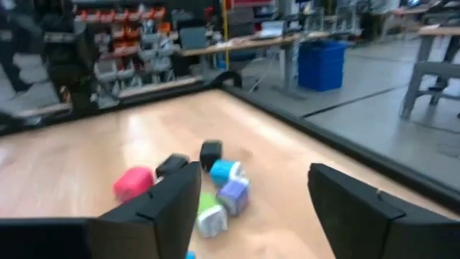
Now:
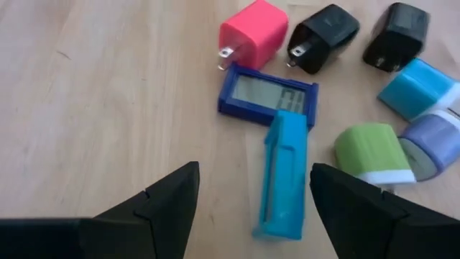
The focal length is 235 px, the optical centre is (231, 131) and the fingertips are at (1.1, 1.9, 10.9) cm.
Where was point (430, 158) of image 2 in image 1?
[230, 197]
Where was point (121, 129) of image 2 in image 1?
out of view
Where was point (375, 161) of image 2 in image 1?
[202, 206]
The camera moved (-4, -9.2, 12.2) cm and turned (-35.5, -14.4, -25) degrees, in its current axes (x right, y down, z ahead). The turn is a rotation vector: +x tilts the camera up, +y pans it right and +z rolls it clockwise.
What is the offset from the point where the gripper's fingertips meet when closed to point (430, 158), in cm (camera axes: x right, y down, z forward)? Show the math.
Same point in image 1: (230, 197)
Lens distortion: small
Without the rotation = (230, 197) rotated by (35.5, 14.4, 25) degrees = (295, 57)
Shift in x = 295 - 430 = -135 px
Pixels from centre = 295 - 231 = 64 px
Depth = (focal length · move right - pixels from centre · move ahead) / shift = (235 · (-4) - 64 · 12.2) / (-135) = (-940 - 780.8) / (-135) = -1720.8 / (-135) = 12.7 cm
Right of the camera ≈ 10.9 cm
Down from the camera ≈ 1.5 cm
Offset = (right, down, depth) - fingertips = (10.9, 1.5, 12.7) - (1.1, 1.9, 10.9) = (9.8, -0.4, 1.8) cm
Would the fingertips close on that exact spot? no
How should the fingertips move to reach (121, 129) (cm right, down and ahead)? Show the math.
Same point in image 1: out of view, so can't triangulate
Estimated depth ≈ 14.8 cm
Right of the camera = (x - centre x) · depth / focal length = (121 - 231) · 14.8 / 235 = -6.9 cm
Down from the camera = (y - centre y) · depth / focal length = (129 - 131) · 14.8 / 235 = -0.1 cm
Offset = (right, down, depth) - fingertips = (-6.9, -0.1, 14.8) - (1.1, 1.9, 10.9) = (-8.0, -2.0, 3.9) cm
Would the fingertips close on that exact spot? no
